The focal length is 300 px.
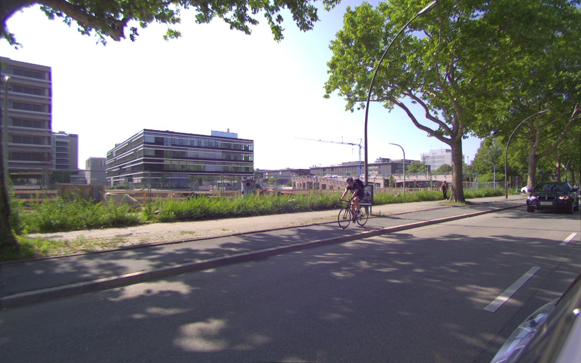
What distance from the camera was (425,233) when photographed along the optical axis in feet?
31.6

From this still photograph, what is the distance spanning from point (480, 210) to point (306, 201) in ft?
32.2

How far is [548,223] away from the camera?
11619mm

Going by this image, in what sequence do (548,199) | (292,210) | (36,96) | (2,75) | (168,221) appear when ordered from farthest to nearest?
(36,96)
(548,199)
(292,210)
(168,221)
(2,75)

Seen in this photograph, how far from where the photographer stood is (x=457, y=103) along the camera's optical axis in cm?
1965

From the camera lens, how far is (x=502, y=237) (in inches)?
337

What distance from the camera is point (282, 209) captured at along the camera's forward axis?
14.6 metres

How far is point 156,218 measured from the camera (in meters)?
11.0

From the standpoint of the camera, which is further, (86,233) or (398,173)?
(398,173)

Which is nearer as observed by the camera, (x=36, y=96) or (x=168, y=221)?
(x=168, y=221)

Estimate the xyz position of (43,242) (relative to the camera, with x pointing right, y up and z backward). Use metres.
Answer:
(-5.21, -1.33, -6.43)

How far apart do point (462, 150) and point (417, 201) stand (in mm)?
4684

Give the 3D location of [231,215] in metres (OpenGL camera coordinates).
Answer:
(-2.35, -1.54, -12.75)

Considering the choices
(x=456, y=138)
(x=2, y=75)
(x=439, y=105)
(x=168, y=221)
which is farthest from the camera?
(x=439, y=105)

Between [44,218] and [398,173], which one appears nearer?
[44,218]

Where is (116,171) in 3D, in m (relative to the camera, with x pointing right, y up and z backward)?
(-6.81, 0.25, -12.00)

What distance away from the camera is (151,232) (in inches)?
333

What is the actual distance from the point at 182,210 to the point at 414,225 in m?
8.91

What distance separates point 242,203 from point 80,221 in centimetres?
621

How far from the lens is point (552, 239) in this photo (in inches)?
320

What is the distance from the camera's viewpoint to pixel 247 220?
1123 cm

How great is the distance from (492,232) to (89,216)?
13.0m

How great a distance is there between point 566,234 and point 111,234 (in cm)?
1308
